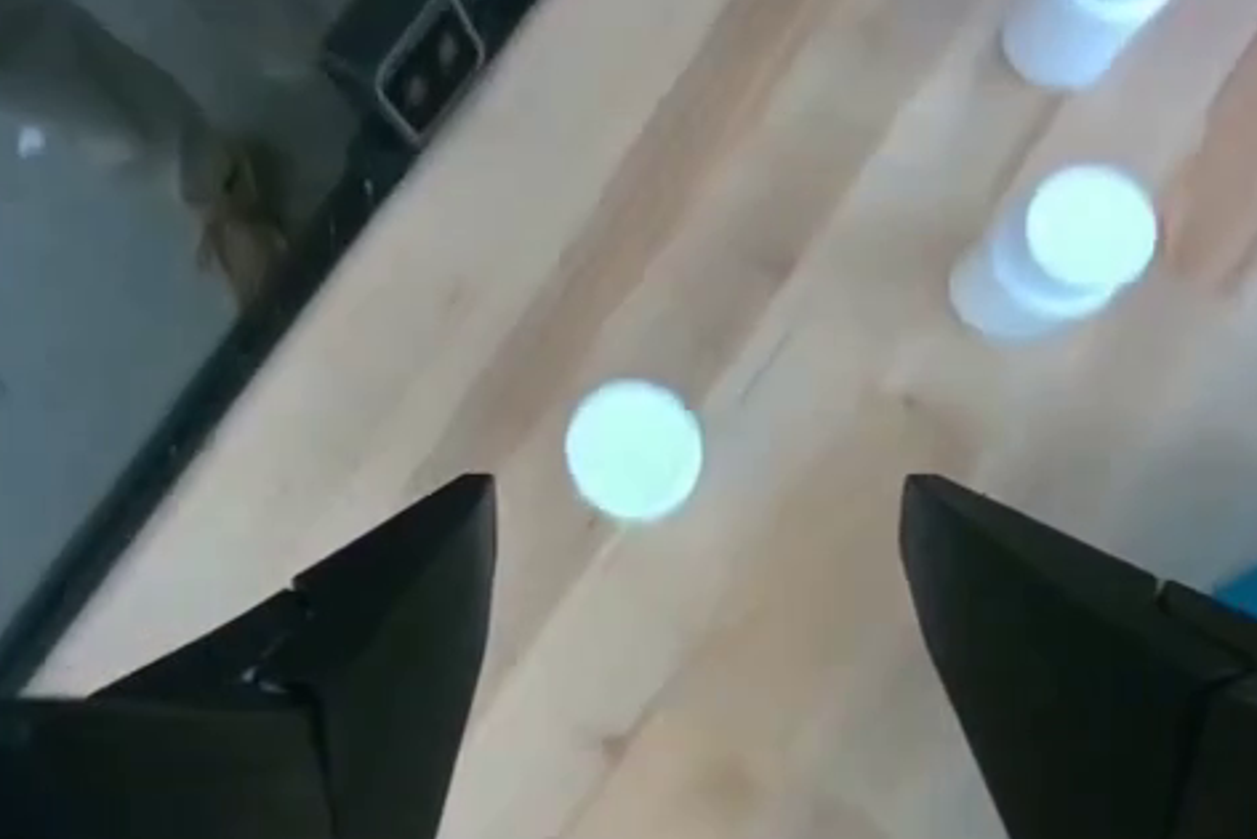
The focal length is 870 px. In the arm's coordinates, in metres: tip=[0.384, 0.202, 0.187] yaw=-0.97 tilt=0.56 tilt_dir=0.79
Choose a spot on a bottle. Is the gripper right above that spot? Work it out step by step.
Bottle: at (1063, 254)
Where the gripper would land: (733, 538)
Error right in the picture ≈ 0.092 m
Error up in the picture ≈ 0.075 m
Picture right, in the arm's axes = (cos(yaw), sin(yaw)) = (cos(-0.97), sin(-0.97)) = (0.565, -0.825)
Picture up, in the arm's axes = (-sin(yaw), cos(yaw)) = (0.825, 0.565)
Move = error right * picture right + error up * picture up = 0.092 * (0.565, -0.825) + 0.075 * (0.825, 0.565) = (0.114, -0.034) m
Target = tip + move = (0.384, 0.202) + (0.114, -0.034) = (0.498, 0.168) m
Length of the move = sqrt(0.114^2 + (-0.034)^2) = 0.119 m
Lined up (within 0.02 m)? 0.119 >= 0.02, so no
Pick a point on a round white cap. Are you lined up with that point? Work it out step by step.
Round white cap: at (632, 435)
Where the gripper would land: (733, 538)
Error right in the picture ≈ -0.027 m
Error up in the picture ≈ 0.027 m
Picture right, in the arm's axes = (cos(yaw), sin(yaw)) = (cos(-0.97), sin(-0.97)) = (0.565, -0.825)
Picture up, in the arm's axes = (-sin(yaw), cos(yaw)) = (0.825, 0.565)
Move = error right * picture right + error up * picture up = -0.027 * (0.565, -0.825) + 0.027 * (0.825, 0.565) = (0.007, 0.038) m
Target = tip + move = (0.384, 0.202) + (0.007, 0.038) = (0.391, 0.240) m
Length of the move = sqrt(0.007^2 + 0.038^2) = 0.039 m
Lined up (within 0.02 m)? 0.039 >= 0.02, so no
